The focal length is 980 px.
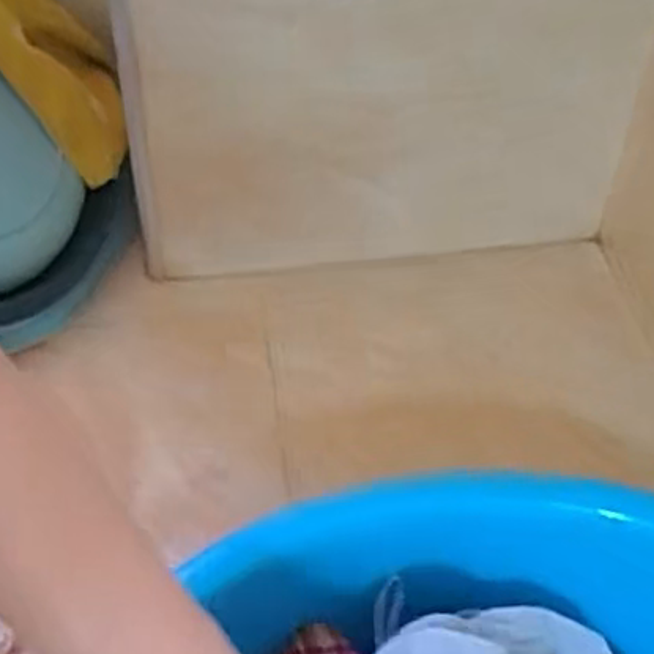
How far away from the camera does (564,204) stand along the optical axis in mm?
902

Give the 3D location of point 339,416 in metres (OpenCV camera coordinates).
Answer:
(0.009, 0.071, 0.790)

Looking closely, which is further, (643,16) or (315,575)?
(643,16)

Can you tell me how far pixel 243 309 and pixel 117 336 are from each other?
0.367ft

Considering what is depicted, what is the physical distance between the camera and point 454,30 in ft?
2.41

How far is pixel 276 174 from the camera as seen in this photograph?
81.8cm

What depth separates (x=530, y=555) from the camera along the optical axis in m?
0.55

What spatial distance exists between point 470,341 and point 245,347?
7.80 inches

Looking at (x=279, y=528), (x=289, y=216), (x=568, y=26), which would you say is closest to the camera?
(x=279, y=528)

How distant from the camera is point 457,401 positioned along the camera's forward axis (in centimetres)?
81.6

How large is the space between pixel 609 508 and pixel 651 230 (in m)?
0.41

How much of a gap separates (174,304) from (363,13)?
30.2 centimetres

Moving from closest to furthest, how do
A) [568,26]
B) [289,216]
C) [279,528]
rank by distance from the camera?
1. [279,528]
2. [568,26]
3. [289,216]

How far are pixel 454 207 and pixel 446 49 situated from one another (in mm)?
168

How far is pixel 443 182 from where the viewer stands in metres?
0.85

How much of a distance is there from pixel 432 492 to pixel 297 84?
1.174 feet

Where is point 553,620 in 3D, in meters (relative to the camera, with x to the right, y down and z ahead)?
(0.117, 0.152, 0.524)

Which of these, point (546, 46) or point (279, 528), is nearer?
point (279, 528)

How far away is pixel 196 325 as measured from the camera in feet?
2.76

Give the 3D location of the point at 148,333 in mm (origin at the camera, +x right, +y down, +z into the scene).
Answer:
(-153, 5, 837)

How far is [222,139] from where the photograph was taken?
797mm

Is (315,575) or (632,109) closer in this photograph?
(315,575)

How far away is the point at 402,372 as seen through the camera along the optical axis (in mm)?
829
